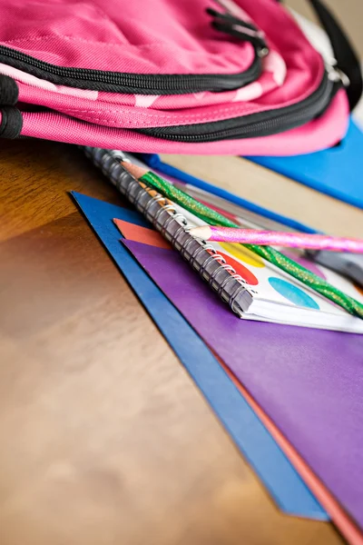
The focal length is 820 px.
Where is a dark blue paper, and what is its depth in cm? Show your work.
Position in the image: (205, 369)
Endpoints: (72, 192), (317, 519)
Size in pixels = √((317 − 72)² + (519 − 192)²) = 409 px
True size ≈ 18.6 cm
Distance = focal length × true size / size in pixels = 820 × 18.6 / 409 = 37.3 cm
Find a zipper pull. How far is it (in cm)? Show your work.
Position in the image: (240, 30)
Endpoints: (206, 9), (269, 50)
Size in pixels = √((269 − 206)² + (50 − 9)²) = 75 px
True size ≈ 5.0 cm
Distance = focal length × true size / size in pixels = 820 × 5.0 / 75 = 54.7 cm
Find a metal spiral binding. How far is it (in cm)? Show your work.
Position in the image: (177, 232)
Endpoints: (93, 148), (250, 304)
Size in pixels = √((250 − 93)² + (304 − 148)²) = 221 px
True size ≈ 11.6 cm
Distance = focal length × true size / size in pixels = 820 × 11.6 / 221 = 43.0 cm
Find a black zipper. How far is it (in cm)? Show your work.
Position in the image: (254, 121)
Endpoints: (140, 132), (339, 86)
Size in pixels = √((339 − 140)² + (132 − 86)²) = 204 px
True size ≈ 12.5 cm
Distance = focal length × true size / size in pixels = 820 × 12.5 / 204 = 50.2 cm
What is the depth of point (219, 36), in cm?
53.7
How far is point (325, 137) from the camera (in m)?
0.55
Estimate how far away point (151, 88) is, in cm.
43.9
